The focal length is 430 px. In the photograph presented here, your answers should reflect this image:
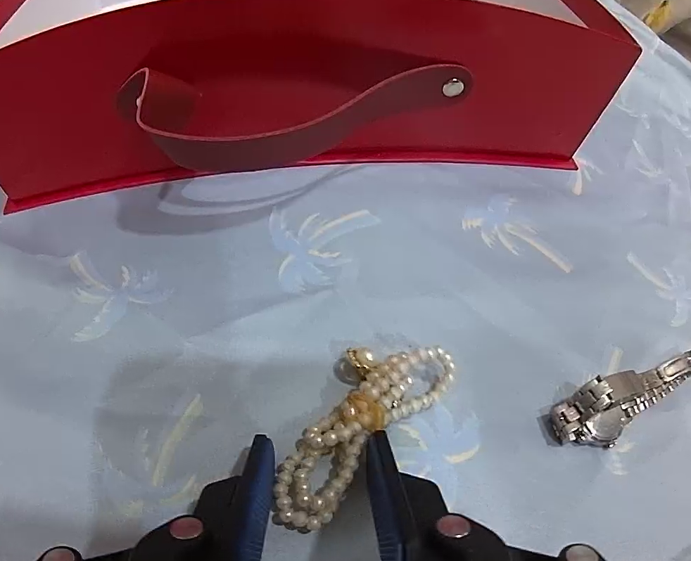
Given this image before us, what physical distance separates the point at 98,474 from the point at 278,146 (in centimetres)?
12.9

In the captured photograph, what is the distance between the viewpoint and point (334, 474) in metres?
0.117

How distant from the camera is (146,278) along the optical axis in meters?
0.157

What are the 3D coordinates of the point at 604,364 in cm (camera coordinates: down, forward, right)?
(3.1, 15.3, 10.7)

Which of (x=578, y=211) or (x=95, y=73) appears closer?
(x=95, y=73)

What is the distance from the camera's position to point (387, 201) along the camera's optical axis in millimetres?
193

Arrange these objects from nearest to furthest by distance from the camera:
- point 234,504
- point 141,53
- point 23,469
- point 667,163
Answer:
point 234,504 < point 23,469 < point 141,53 < point 667,163

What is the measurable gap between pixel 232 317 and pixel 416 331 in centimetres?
6.6

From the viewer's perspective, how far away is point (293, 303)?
15.6 cm

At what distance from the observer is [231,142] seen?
0.140 m

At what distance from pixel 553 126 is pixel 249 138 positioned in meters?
0.161

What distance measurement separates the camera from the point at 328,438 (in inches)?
4.80

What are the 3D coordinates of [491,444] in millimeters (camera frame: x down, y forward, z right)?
(53, 130, 49)

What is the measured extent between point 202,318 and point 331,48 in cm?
11.5

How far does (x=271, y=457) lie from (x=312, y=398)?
0.029 meters

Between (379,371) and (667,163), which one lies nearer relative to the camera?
(379,371)

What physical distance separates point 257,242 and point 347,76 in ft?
0.258

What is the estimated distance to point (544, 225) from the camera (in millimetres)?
196

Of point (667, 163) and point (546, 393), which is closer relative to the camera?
point (546, 393)

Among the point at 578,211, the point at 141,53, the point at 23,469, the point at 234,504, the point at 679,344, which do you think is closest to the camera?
the point at 234,504

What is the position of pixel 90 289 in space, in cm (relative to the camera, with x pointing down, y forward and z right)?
(0.1, 15.2, -10.2)

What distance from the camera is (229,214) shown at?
181mm

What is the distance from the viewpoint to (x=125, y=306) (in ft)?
0.488
